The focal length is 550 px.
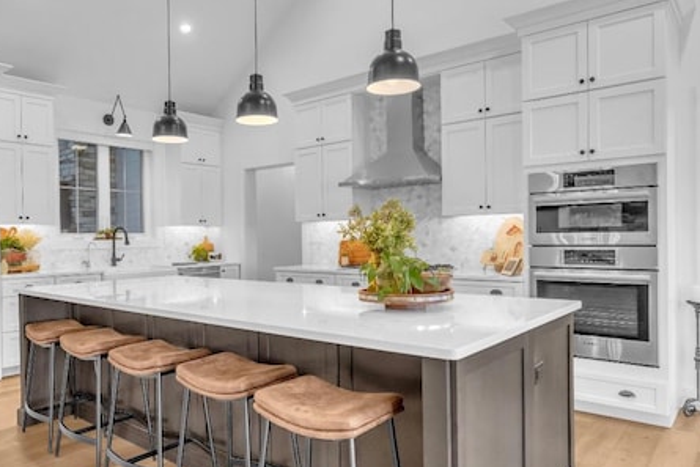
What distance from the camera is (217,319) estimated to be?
2187 mm

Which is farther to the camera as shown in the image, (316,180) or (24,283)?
(316,180)

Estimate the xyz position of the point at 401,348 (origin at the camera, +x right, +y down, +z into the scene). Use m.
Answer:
(0.15, 0.34, 1.66)

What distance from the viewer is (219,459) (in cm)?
269

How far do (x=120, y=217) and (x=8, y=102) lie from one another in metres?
1.81

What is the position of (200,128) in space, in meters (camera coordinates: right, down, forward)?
(-1.87, -1.31, 6.81)

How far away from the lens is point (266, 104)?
3158 millimetres

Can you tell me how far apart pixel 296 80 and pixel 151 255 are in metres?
2.70

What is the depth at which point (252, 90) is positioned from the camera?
3192 mm

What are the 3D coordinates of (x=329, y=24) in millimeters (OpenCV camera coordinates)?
(-236, -2273, 6079)

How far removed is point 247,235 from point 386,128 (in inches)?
91.5

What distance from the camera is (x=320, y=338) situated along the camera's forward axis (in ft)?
6.14

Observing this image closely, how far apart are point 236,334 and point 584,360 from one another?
8.36 ft

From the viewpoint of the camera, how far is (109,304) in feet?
8.81

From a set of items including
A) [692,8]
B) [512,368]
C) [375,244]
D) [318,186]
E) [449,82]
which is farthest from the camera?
[318,186]

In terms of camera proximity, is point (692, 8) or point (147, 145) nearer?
point (692, 8)

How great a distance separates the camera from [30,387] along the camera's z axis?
141 inches

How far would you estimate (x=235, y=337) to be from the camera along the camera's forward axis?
2642mm

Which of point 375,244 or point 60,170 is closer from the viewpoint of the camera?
point 375,244

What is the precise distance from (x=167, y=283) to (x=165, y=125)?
1.08 meters

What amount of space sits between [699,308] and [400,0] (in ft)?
12.1

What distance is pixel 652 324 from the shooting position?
3.69 meters

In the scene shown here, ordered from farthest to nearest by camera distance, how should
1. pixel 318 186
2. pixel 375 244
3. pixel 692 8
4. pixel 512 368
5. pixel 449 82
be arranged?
pixel 318 186 → pixel 449 82 → pixel 692 8 → pixel 375 244 → pixel 512 368
